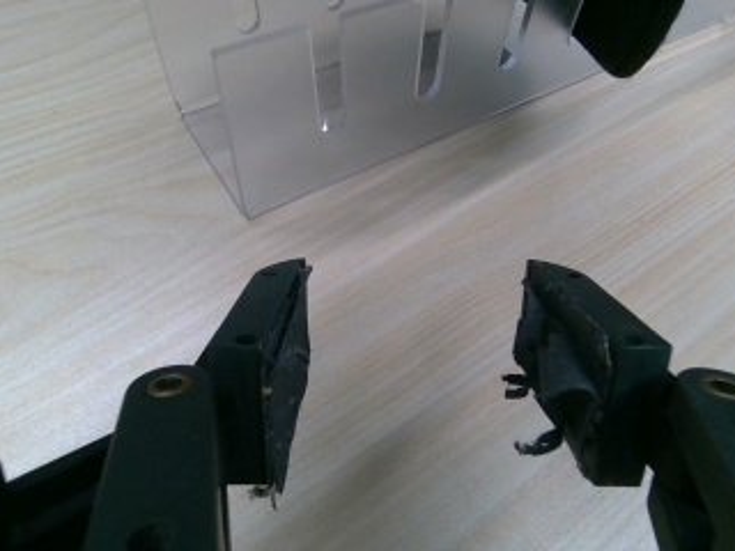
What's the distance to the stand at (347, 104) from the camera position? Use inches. Close to 6.7 in.
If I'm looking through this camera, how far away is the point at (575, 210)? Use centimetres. 19.8 cm.
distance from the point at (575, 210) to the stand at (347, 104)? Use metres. Somewhere around 0.100 m.
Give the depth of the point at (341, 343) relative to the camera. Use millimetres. That's 161 mm.
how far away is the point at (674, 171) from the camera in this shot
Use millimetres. 215 mm.
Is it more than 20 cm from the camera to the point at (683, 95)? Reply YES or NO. YES.
